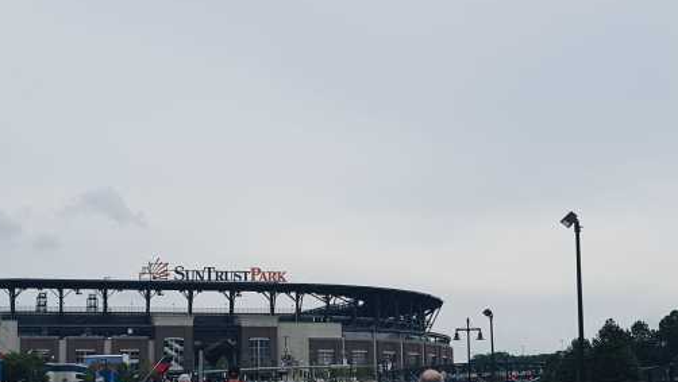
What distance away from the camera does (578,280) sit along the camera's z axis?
94.3 ft

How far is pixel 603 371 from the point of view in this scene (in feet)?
116

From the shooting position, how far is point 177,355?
59421 mm

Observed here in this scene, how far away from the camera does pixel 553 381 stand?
1534 inches
